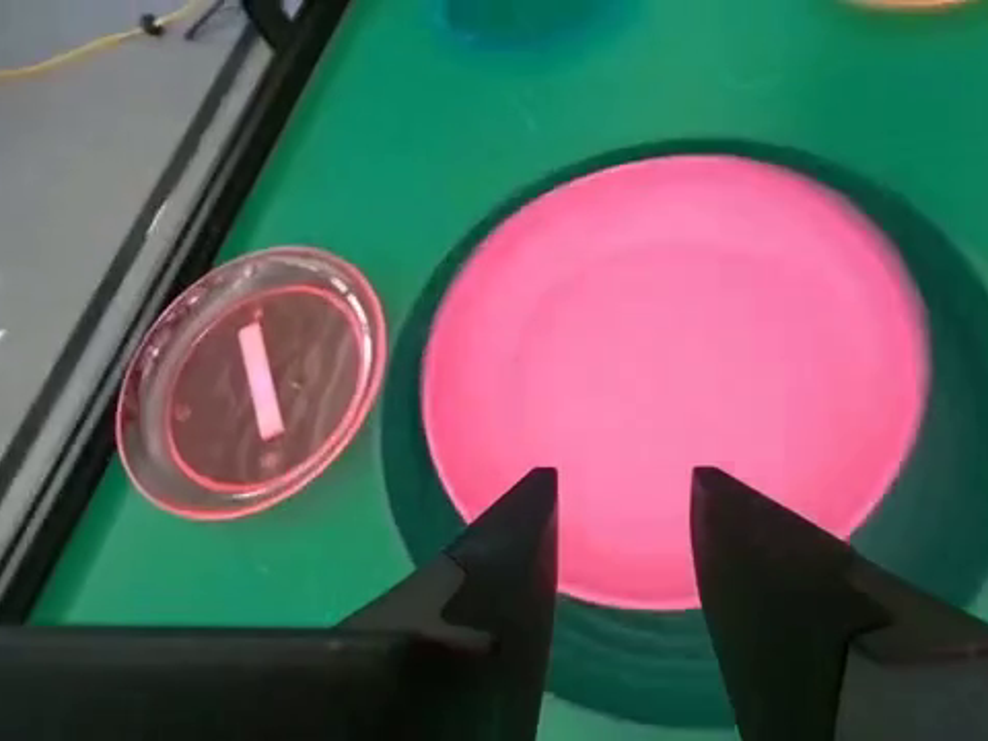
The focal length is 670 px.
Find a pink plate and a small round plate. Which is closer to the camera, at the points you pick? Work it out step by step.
Pink plate: pixel (680, 320), depth ≈ 30.0 cm
Small round plate: pixel (254, 373), depth ≈ 36.8 cm
Depths: 30.0 < 36.8
Closer: pink plate
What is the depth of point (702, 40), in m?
0.398
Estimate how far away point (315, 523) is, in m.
0.326
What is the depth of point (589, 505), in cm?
27.4
